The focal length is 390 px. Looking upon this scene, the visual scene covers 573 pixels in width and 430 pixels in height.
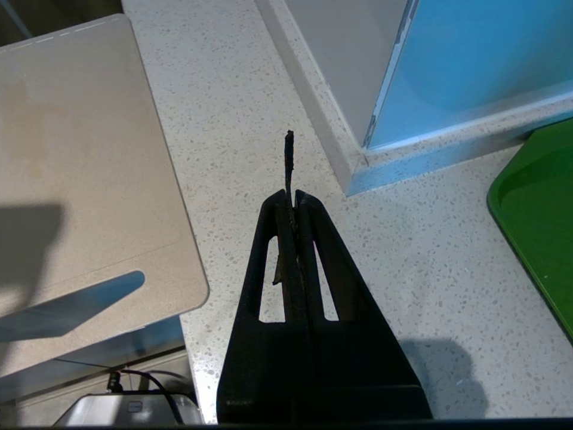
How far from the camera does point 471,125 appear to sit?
1.158ft

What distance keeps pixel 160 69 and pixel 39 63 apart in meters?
0.148

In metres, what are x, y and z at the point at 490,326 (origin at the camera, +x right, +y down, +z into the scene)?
(0.166, 0.092, 0.326)

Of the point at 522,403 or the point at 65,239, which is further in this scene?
the point at 65,239

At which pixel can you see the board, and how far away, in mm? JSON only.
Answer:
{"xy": [39, 180], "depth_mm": 371}

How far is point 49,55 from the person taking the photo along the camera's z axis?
43.8 centimetres

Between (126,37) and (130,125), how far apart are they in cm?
13.5

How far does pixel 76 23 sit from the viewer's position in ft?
2.137

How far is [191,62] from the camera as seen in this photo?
0.443m

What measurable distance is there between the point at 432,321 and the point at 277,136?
0.226 meters

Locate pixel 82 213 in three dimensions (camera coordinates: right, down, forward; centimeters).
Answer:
(-20.0, -0.2, 35.8)

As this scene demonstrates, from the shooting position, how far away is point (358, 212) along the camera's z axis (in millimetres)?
366

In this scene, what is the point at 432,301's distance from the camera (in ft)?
1.094

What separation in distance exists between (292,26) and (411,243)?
254 mm

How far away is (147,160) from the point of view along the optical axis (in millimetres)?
384

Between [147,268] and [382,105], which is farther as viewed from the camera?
[147,268]

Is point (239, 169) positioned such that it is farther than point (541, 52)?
Yes

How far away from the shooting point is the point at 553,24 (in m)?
0.272

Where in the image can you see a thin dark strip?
(289, 155)
